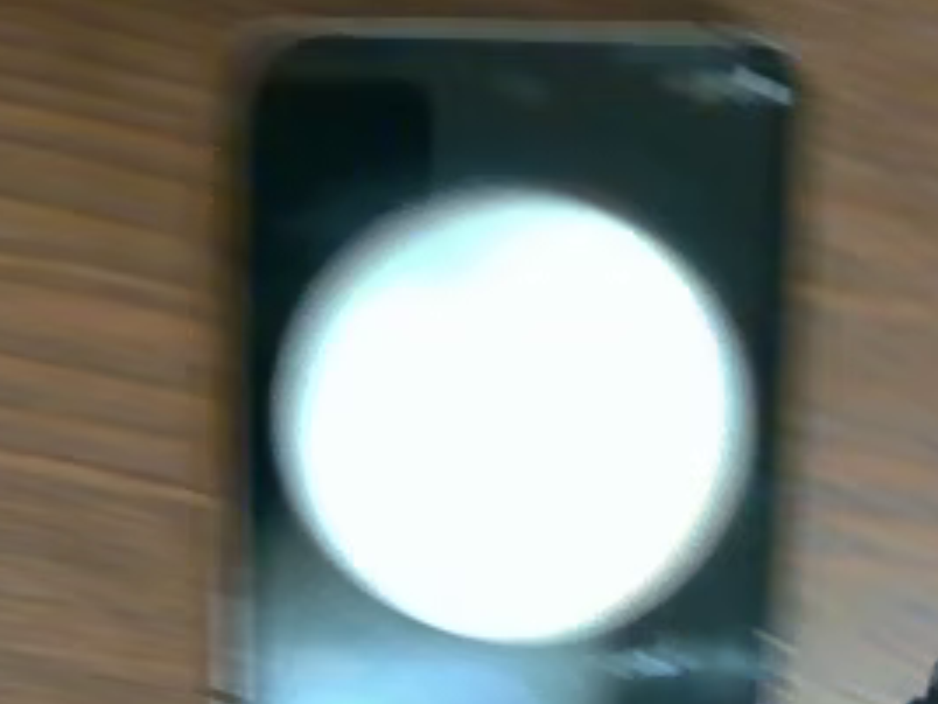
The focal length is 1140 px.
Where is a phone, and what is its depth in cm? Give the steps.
Position in the image: (516, 229)
Endpoints: (238, 470), (773, 488)
Apparent span = √((773 − 238)² + (488 − 470)²) = 535 px
Real span ≈ 7.3 cm
Distance = focal length × real span / apparent span = 1140 × 7.3 / 535 = 15.6 cm
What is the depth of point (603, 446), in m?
0.151
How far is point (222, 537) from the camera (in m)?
0.152
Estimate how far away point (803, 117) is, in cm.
15.4
